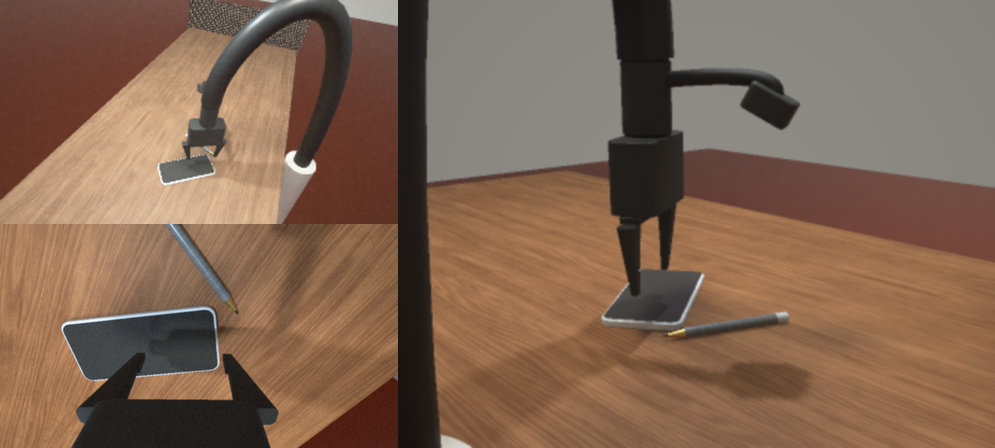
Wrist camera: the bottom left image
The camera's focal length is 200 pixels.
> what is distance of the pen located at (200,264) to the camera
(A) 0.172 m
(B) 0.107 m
A
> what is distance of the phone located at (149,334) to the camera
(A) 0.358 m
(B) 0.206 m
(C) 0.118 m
B
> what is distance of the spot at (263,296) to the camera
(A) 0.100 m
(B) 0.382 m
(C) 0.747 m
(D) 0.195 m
D
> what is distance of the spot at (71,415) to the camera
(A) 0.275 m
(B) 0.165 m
A
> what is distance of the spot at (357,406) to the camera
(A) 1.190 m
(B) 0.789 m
A
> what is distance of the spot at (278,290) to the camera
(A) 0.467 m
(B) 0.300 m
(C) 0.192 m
C
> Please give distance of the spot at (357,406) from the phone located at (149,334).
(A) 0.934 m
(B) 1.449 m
B
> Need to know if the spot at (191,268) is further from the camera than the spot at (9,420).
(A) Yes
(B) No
B
